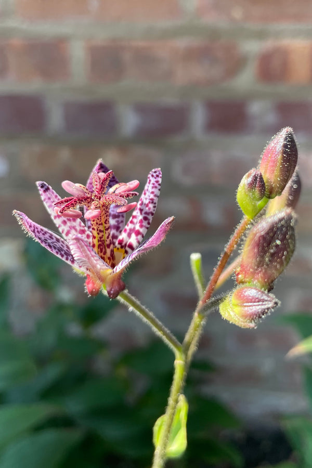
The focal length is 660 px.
From the viewpoint of this shot, is the hairy green stem @ <209, 292> under 300 mm away? Yes
Does the gap between the lens and the toad lily flower exceed 100 mm? Yes
Estimate the camera's range to the white petal with purple spots @ <142, 213>. A rough figure will do. About 143 mm
How far from the camera would you say the cluster of flower buds is? A rough figure will do. About 128 mm
what is distance of the spotted flower center to the camera
A rough figure will do. About 139 mm
